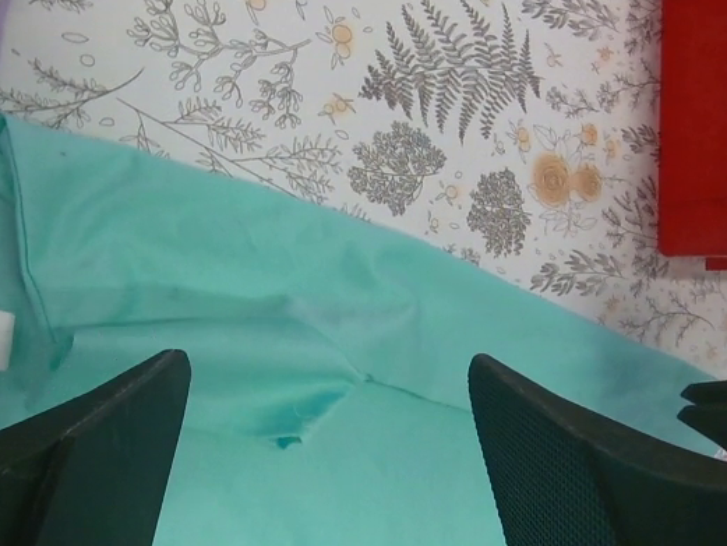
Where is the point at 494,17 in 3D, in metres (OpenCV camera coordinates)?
(0.092, -0.180, 0.399)

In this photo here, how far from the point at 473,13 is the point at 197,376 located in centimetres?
30.4

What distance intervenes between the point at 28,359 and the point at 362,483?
0.657ft

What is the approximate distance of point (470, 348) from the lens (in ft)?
1.242

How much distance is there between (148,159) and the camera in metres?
0.275

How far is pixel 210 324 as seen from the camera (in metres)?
0.278

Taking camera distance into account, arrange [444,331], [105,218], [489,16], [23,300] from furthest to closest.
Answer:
[489,16] > [444,331] > [105,218] > [23,300]

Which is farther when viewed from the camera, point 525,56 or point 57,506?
point 525,56

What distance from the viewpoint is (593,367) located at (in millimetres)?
444

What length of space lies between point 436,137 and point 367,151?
0.179ft

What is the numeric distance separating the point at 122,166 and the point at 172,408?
0.579 ft

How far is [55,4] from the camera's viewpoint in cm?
25.6

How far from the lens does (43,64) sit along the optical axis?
253 millimetres

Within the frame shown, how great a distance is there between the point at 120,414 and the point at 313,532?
249 millimetres

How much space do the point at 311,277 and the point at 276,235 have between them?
3.2cm

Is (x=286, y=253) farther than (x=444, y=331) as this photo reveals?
No

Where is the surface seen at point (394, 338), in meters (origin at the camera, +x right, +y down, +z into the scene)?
(0.019, 0.041, 0.345)

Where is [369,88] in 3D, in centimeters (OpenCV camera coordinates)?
(0.3, -11.3, 34.4)

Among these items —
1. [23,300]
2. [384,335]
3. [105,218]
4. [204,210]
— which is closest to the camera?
[23,300]

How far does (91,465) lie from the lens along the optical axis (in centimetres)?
8.8

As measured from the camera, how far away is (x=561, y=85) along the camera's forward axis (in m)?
0.432

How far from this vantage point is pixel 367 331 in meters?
0.334

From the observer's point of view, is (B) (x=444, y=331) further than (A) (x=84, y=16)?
Yes
